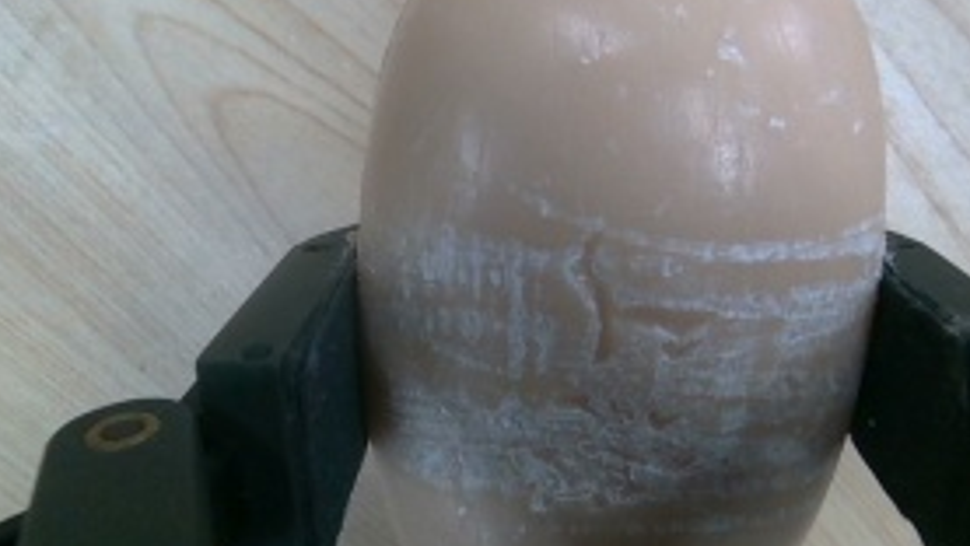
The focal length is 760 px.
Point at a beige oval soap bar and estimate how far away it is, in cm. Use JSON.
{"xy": [625, 229], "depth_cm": 6.8}
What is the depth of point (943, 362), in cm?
7.6
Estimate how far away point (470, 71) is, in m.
0.066
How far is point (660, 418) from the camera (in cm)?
7.3
